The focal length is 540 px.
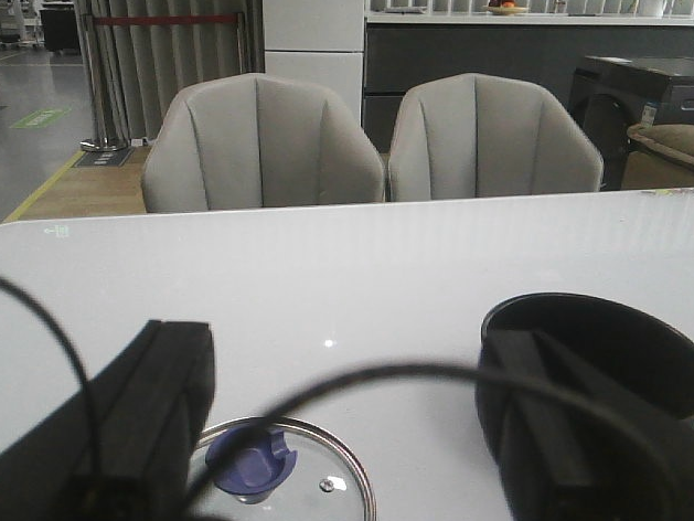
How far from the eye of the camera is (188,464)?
100mm

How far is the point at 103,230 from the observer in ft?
2.65

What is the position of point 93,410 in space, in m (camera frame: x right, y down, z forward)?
(-0.040, 0.023, 0.087)

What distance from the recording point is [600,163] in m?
1.16

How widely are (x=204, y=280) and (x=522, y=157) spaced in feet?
2.69

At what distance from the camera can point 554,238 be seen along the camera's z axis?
823mm

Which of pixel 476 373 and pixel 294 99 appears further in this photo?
pixel 294 99

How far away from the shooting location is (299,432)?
461mm

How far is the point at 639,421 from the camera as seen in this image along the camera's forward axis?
0.274ft

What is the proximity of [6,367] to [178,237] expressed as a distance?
303mm

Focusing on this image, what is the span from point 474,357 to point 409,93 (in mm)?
791

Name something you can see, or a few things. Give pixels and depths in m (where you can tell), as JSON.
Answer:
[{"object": "pot", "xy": [611, 349], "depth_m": 0.494}, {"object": "glass lid", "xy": [283, 474]}]

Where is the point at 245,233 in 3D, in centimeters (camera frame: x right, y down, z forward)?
(-15.2, -4.1, 81.4)

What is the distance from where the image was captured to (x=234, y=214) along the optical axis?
2.865 ft

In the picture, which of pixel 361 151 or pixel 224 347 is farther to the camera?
pixel 361 151

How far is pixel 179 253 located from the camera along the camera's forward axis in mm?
752

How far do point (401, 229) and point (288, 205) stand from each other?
1.270ft

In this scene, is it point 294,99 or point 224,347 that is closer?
point 224,347
